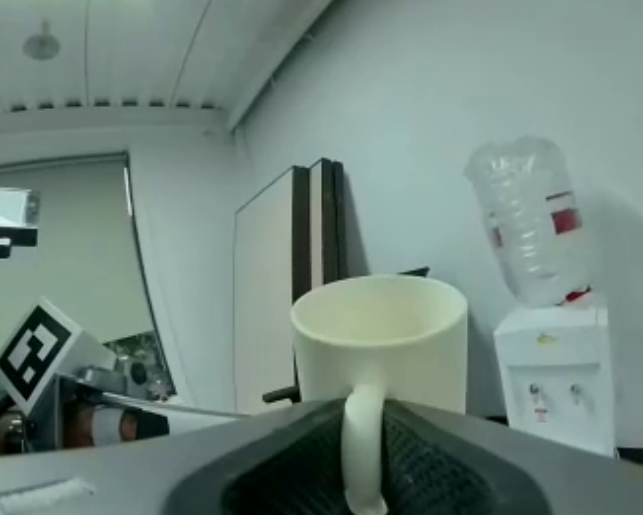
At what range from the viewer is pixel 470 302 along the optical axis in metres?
1.21

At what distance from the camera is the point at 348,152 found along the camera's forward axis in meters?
1.70

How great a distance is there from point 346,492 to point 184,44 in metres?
2.51

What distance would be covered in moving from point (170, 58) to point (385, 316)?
256.1 cm

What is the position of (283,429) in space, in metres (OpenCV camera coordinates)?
(-0.013, 0.053, 0.085)

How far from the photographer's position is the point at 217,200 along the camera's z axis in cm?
260.8

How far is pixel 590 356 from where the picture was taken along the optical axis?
1.631 ft

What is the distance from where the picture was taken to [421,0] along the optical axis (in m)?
1.14

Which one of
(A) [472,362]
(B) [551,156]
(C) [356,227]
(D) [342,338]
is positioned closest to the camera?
(D) [342,338]

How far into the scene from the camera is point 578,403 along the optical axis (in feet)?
1.75

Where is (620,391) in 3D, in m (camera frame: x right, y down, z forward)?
(1.061, 0.503, 0.700)

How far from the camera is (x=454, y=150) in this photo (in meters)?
1.17

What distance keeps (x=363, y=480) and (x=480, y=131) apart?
1.30 m

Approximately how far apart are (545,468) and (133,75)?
9.135 feet

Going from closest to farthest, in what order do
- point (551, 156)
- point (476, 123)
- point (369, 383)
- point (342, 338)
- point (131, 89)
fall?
point (369, 383) < point (342, 338) < point (551, 156) < point (476, 123) < point (131, 89)

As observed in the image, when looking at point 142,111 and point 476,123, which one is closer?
point 476,123

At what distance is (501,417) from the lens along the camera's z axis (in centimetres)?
111.5

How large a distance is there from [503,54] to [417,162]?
0.61 meters

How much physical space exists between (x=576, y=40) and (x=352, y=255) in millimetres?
1518

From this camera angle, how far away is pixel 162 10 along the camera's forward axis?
57.09 inches

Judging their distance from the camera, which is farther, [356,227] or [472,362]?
[356,227]

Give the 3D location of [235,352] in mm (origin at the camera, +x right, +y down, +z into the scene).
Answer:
(-610, 658, 2045)
